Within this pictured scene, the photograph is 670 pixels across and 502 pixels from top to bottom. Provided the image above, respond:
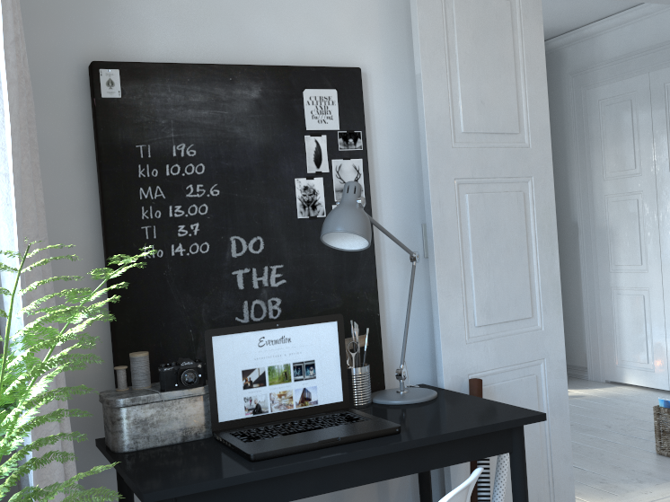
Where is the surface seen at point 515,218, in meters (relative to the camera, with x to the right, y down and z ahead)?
(0.70, -0.12, 3.09)

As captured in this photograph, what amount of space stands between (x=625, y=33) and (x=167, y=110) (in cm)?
458

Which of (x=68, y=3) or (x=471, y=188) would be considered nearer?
(x=68, y=3)

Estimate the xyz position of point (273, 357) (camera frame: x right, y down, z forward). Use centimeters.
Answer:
(-18, 32, 234)

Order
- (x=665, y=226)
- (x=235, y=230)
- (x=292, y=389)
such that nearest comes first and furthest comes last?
(x=292, y=389) < (x=235, y=230) < (x=665, y=226)

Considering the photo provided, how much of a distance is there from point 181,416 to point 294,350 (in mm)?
381

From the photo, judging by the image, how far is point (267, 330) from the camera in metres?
2.34

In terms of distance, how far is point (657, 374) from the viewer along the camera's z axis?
593 cm

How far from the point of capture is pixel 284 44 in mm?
2800

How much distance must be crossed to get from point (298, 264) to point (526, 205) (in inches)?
38.9

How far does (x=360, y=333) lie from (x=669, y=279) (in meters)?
3.74

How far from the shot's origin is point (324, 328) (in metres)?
2.42

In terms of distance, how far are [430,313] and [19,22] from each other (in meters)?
1.83

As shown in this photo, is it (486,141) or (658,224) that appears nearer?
(486,141)

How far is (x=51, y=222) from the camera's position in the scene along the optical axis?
2442mm

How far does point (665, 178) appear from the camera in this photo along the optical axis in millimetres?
5756

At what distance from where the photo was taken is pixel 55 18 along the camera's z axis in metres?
2.46

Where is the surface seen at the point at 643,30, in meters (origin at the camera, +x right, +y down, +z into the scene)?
(2.25, -1.60, 5.90)

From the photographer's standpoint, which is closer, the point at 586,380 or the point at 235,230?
the point at 235,230

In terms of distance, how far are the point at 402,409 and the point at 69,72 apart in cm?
148

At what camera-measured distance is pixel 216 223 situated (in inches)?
103

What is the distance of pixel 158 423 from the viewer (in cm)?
220

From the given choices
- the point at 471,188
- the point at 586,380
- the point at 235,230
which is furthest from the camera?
the point at 586,380
